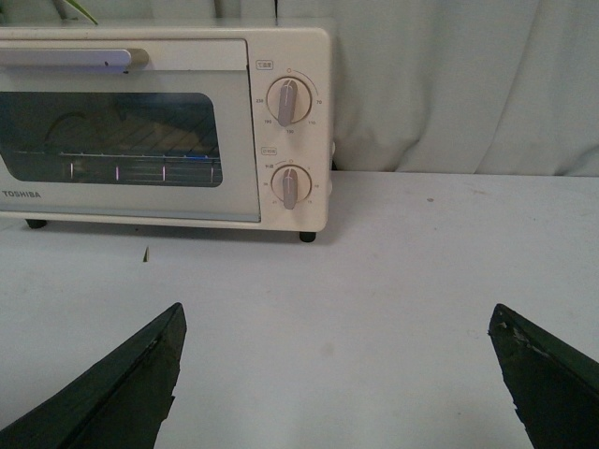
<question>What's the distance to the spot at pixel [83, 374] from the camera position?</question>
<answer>Around 72 millimetres.</answer>
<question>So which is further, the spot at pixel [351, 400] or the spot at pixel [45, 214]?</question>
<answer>The spot at pixel [45, 214].</answer>
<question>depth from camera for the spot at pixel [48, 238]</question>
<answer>Around 403 millimetres.</answer>
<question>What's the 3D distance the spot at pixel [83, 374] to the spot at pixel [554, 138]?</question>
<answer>Around 605 millimetres.</answer>
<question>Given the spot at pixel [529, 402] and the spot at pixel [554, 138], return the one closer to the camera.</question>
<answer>The spot at pixel [529, 402].</answer>
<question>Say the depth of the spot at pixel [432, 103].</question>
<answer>Around 490 millimetres.</answer>
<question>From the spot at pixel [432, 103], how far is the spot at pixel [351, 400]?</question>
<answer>Around 399 millimetres.</answer>
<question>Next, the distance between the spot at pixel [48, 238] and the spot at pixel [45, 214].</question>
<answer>Around 34 millimetres.</answer>
